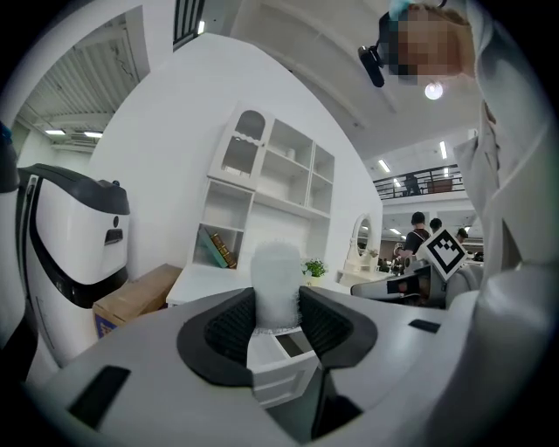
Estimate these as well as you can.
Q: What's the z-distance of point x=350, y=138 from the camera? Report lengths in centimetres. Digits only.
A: 438.2
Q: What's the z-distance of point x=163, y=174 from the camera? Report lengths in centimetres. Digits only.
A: 73.3
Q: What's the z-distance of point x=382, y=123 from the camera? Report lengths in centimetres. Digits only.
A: 340.0
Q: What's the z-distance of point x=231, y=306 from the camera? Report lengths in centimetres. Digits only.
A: 7.3
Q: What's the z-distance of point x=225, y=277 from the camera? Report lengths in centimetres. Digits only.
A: 59.3
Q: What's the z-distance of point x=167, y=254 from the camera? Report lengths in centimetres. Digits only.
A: 73.7
